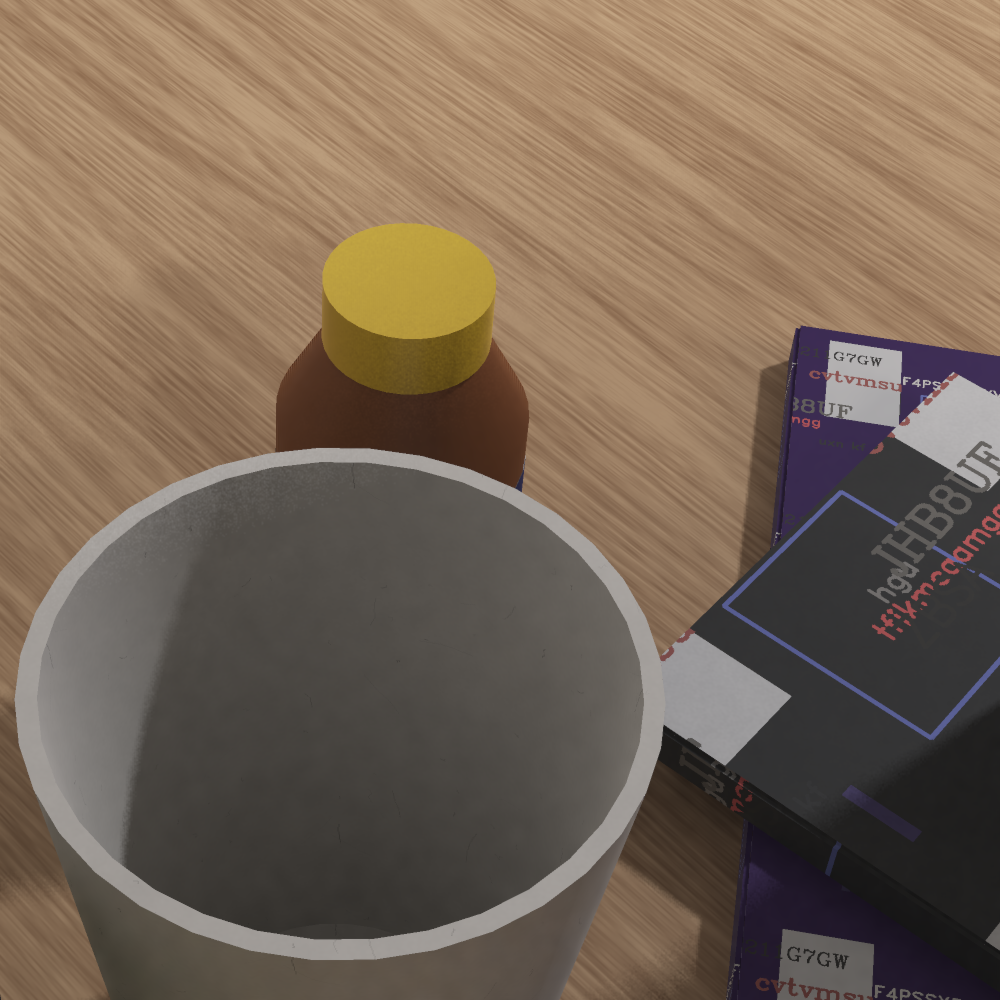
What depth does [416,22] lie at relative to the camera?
0.612 meters

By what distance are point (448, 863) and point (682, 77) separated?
0.280 meters

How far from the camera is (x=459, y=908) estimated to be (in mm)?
397

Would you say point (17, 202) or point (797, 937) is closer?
point (797, 937)

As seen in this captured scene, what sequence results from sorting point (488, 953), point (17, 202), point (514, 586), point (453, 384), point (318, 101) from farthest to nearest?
1. point (318, 101)
2. point (17, 202)
3. point (453, 384)
4. point (514, 586)
5. point (488, 953)

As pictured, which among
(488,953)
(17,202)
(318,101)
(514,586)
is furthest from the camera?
(318,101)

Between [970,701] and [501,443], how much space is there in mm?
109

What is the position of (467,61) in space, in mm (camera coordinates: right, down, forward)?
(-9, -117, 601)

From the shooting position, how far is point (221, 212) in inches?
21.74

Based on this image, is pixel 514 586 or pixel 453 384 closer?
pixel 514 586

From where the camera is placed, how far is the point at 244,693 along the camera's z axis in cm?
36.8

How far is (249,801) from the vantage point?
1.262ft

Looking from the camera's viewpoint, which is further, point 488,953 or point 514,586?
point 514,586

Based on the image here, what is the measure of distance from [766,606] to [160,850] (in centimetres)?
13.9

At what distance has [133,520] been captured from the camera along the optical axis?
331 mm

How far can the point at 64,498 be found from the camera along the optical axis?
1.589 feet

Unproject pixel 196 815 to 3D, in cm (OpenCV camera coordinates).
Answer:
(-5.1, 5.3, 37.7)

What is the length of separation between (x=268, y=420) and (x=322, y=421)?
0.111 m

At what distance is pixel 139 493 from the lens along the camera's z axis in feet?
1.597

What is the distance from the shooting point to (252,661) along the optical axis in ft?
1.196

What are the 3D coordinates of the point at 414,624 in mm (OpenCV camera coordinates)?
(-14, 20, 362)

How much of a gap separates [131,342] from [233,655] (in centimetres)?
17.4

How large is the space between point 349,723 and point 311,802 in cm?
2.0
